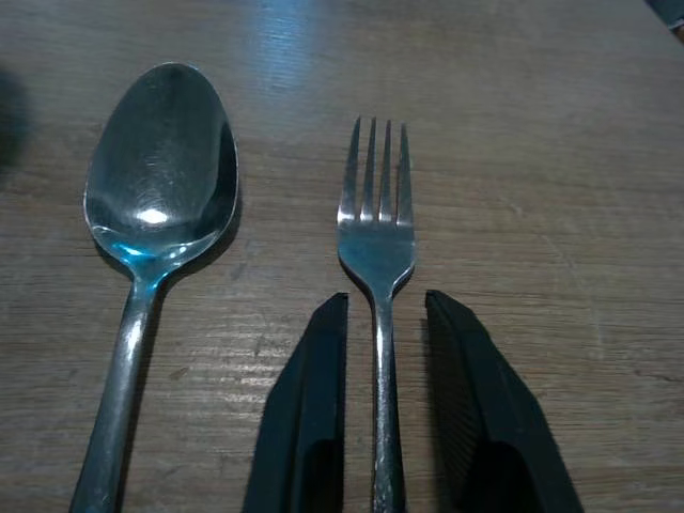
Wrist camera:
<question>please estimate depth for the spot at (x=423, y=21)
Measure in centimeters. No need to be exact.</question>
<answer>From the viewpoint of this photo, the spot at (x=423, y=21) is 20 cm away.</answer>
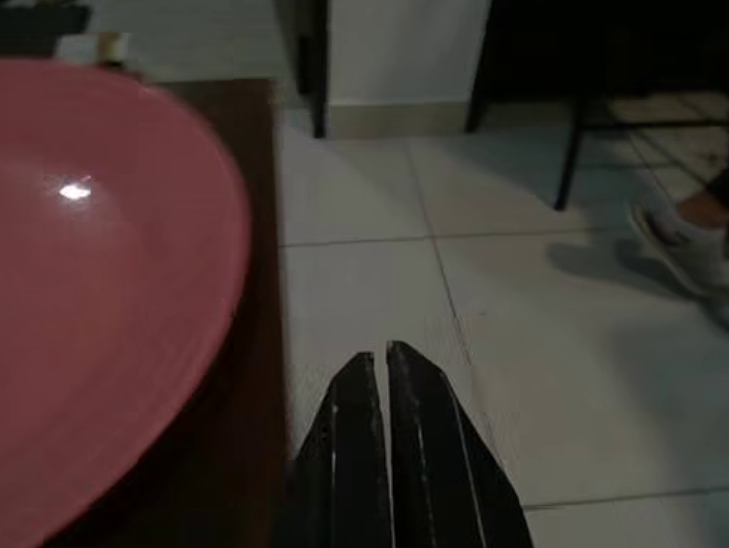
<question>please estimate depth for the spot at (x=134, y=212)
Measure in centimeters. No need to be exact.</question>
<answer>From the viewpoint of this photo, the spot at (x=134, y=212) is 20 cm away.</answer>
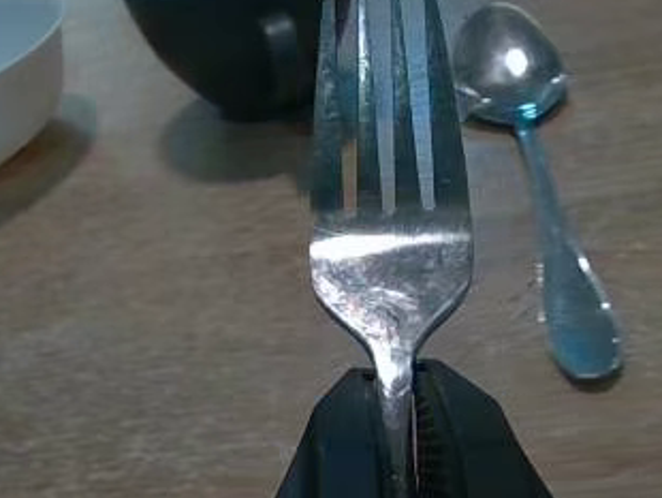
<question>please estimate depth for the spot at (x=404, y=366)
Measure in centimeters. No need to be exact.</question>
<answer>From the viewpoint of this photo, the spot at (x=404, y=366) is 11 cm away.</answer>
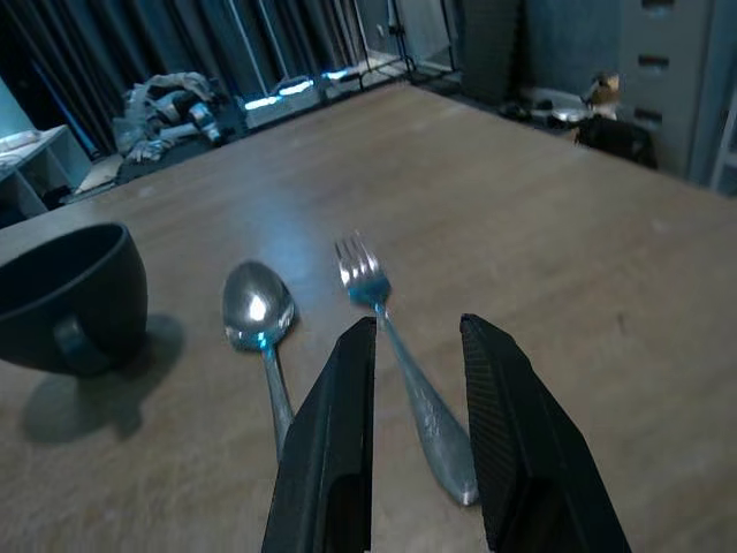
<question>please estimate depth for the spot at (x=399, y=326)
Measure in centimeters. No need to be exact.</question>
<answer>From the viewpoint of this photo, the spot at (x=399, y=326) is 24 cm away.</answer>
